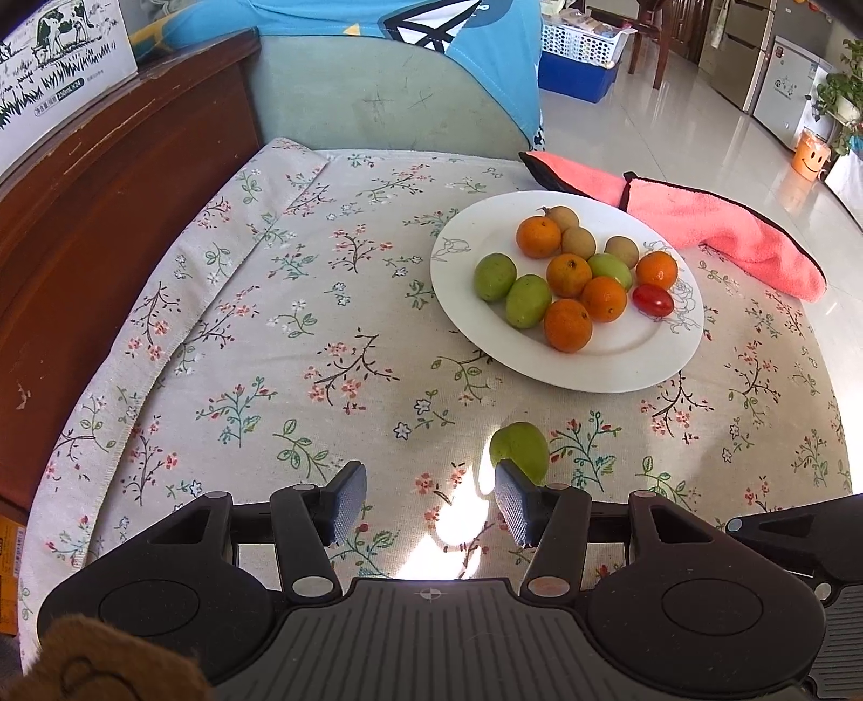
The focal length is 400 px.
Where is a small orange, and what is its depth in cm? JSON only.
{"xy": [567, 324], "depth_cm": 22.1}
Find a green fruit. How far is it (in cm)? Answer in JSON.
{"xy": [528, 297], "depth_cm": 23.5}
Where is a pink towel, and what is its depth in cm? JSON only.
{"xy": [687, 217], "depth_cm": 28.3}
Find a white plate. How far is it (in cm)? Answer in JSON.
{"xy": [636, 351], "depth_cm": 23.4}
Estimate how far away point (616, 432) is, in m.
0.214
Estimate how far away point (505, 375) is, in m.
0.235
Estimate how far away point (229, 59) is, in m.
0.258
